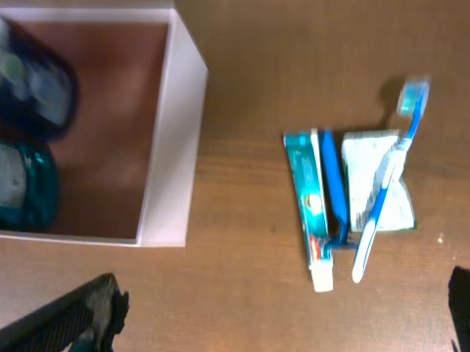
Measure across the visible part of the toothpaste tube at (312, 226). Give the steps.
Real size ≈ 14.8 cm
Opposite edges: (300, 133), (322, 292)
Size in the image = sqrt((322 - 300)^2 + (292 - 133)^2) = 161 px
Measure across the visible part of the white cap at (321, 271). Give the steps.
Real size ≈ 2.7 cm
Opposite edges: (321, 260), (321, 291)
Size in the image = 291 - 260 = 31 px
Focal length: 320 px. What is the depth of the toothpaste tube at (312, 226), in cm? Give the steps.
Distance from the camera = focal length * real size / size in the image = 320 * 14.8 / 161 = 29.4 cm
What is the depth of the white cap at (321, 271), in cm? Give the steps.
Distance from the camera = focal length * real size / size in the image = 320 * 2.7 / 31 = 27.9 cm
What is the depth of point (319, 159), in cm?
30.3
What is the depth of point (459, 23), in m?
0.335
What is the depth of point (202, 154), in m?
0.326
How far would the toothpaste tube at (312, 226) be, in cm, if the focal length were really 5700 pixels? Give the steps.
Distance from the camera = focal length * real size / size in the image = 5700 * 14.8 / 161 = 524.0 cm
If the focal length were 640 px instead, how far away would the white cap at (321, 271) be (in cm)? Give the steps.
Distance from the camera = focal length * real size / size in the image = 640 * 2.7 / 31 = 55.7 cm
